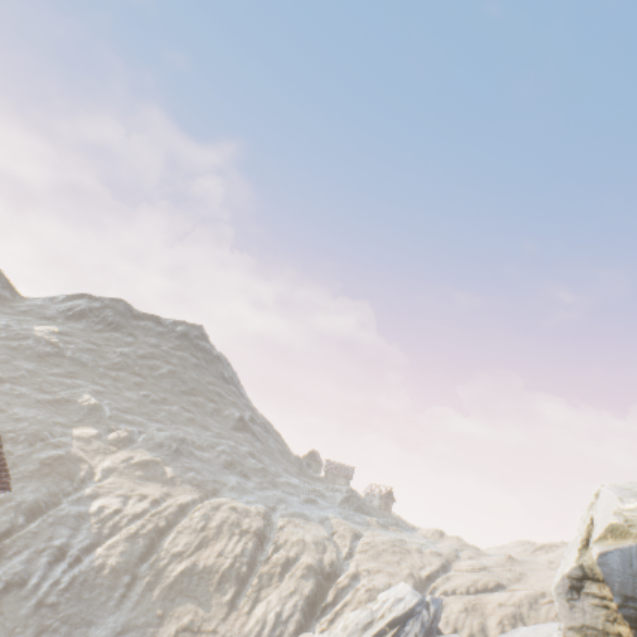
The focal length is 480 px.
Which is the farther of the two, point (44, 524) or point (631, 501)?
point (44, 524)

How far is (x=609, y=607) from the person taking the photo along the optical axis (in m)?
25.3

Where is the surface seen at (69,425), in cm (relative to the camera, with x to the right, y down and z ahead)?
(-3420, 1436, 6627)

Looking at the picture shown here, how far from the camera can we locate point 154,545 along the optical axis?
47.4m

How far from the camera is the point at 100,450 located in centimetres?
6259

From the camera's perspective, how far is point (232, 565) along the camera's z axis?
46.7m

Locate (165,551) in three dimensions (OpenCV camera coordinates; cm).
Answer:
(-1436, 2137, 4635)

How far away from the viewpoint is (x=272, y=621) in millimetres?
40864

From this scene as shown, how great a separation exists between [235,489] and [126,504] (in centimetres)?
1821

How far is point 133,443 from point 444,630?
153 ft

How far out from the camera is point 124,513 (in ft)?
164

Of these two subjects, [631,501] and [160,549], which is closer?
[631,501]

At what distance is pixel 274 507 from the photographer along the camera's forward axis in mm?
66411

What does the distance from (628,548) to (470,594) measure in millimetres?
30049

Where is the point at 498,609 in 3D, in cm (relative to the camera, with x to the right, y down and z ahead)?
(1561, 2511, 4472)

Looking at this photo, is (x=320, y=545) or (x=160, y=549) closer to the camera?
(x=160, y=549)

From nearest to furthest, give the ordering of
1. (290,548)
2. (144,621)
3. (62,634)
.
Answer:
1. (62,634)
2. (144,621)
3. (290,548)

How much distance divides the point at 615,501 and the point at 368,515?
61.0m

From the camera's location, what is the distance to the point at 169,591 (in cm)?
4192

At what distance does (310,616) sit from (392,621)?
508 inches

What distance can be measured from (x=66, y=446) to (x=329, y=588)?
3430 centimetres

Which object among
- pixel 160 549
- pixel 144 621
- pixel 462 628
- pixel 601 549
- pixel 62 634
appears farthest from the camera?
pixel 160 549

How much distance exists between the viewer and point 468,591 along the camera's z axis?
1949 inches
